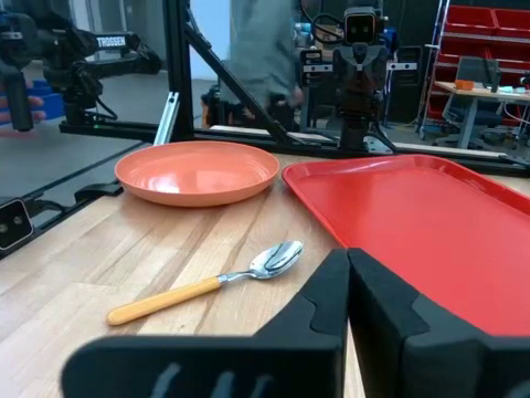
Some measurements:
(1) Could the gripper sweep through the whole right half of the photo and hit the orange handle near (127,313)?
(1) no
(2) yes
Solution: 1
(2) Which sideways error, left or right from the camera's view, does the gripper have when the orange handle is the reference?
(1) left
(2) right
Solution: 2
